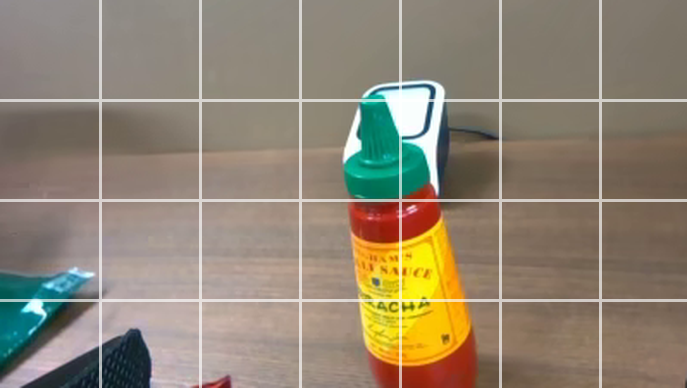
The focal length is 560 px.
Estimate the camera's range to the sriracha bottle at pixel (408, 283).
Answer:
about 0.270 m
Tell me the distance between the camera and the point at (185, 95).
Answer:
about 0.756 m
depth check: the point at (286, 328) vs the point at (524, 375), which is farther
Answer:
the point at (286, 328)
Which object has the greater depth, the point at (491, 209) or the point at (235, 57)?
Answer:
the point at (235, 57)
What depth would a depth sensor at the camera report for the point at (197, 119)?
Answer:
about 0.769 m
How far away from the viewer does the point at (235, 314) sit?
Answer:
about 0.446 m
